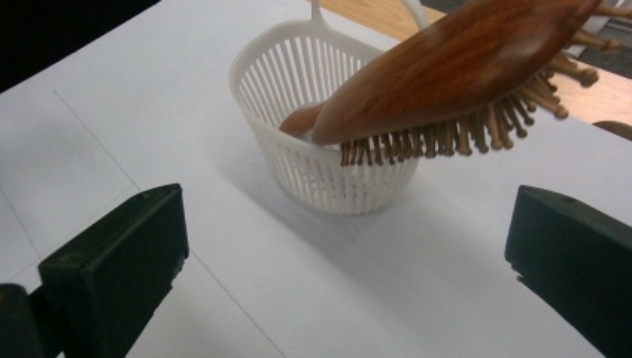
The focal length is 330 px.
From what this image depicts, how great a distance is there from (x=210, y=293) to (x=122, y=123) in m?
0.217

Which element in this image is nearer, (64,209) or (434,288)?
(434,288)

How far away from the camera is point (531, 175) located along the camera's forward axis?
10.16 inches

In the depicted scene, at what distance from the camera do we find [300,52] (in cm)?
26.1

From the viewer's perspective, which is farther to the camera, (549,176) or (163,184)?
(163,184)

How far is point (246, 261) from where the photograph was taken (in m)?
0.247

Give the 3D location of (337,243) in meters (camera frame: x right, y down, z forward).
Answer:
(0.017, 0.050, 0.246)

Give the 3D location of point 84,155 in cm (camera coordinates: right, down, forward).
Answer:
(-23.2, -2.3, 32.2)

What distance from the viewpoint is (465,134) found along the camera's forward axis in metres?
0.097

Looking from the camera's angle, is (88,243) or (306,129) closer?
(88,243)

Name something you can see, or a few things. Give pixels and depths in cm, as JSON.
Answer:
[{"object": "white basket", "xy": [313, 158], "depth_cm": 18.9}, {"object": "wooden hairbrush", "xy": [449, 70], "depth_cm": 9.1}]

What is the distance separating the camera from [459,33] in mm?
96

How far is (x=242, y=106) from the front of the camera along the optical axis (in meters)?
0.202

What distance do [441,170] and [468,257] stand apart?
0.242 feet

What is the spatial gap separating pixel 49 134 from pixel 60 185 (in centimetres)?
7.6

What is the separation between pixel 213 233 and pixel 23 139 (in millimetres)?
257

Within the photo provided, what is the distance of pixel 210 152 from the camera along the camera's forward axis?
0.306 m

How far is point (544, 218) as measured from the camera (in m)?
0.077
